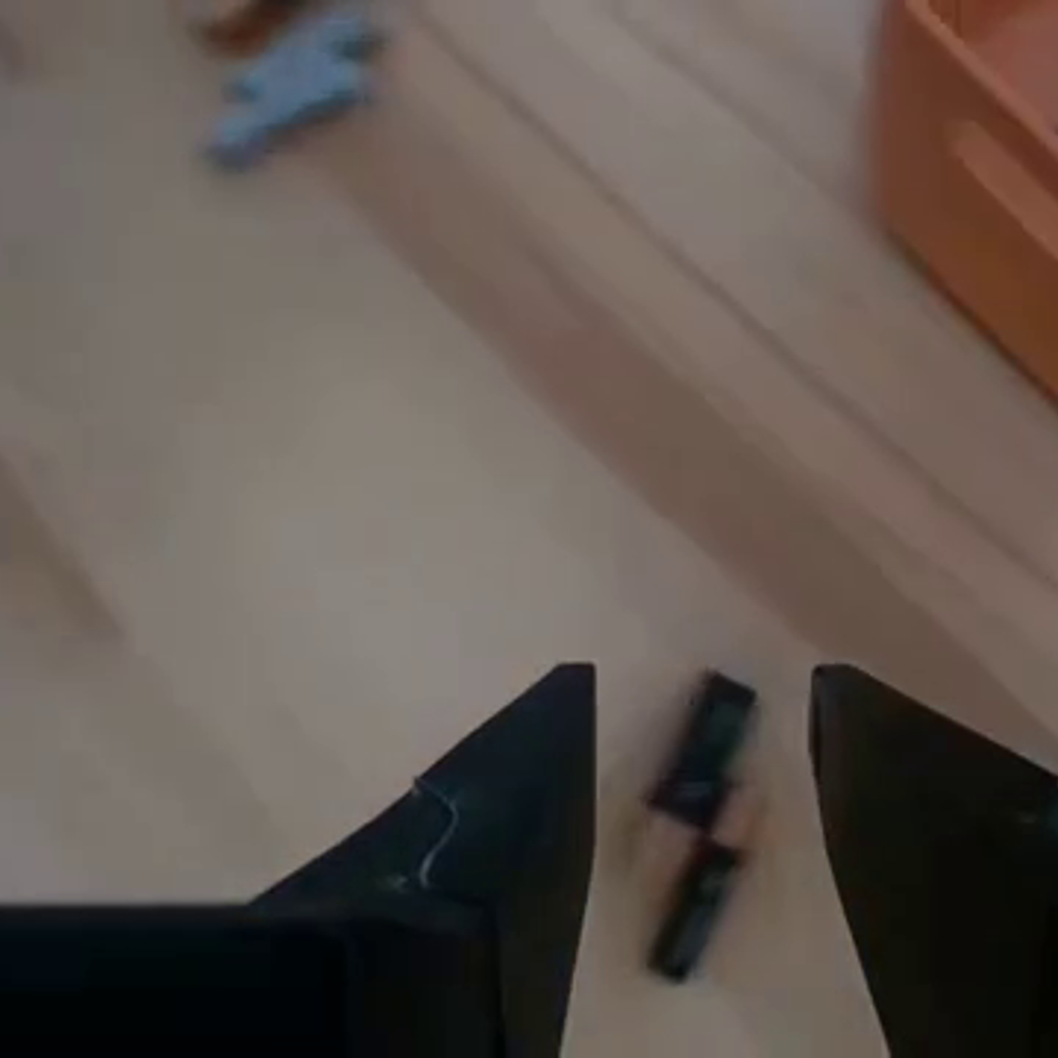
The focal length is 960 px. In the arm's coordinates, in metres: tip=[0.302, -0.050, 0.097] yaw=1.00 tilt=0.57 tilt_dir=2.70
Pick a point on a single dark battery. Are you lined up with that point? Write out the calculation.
Single dark battery: pixel (706, 747)
Spot straight below the gripper: (693, 714)
Gap right in the picture ≈ 0.003 m
Gap up in the picture ≈ -0.006 m
Picture right, in the arm's axes = (cos(yaw), sin(yaw)) = (cos(1.00), sin(1.00)) = (0.540, 0.841)
Picture up, in the arm's axes = (-sin(yaw), cos(yaw)) = (-0.841, 0.540)
Move = gap right × picture right + gap up × picture up = 0.003 × (0.540, 0.841) + (-0.006) × (-0.841, 0.540) = (0.007, -0.001) m
New position = tip + move = (0.302, -0.050) + (0.007, -0.001) = (0.309, -0.051) m
Length of the move = √(0.007² + (-0.001)²) = 0.007 m
Lined up (within 0.02 m)? 0.007 < 0.02, so yes
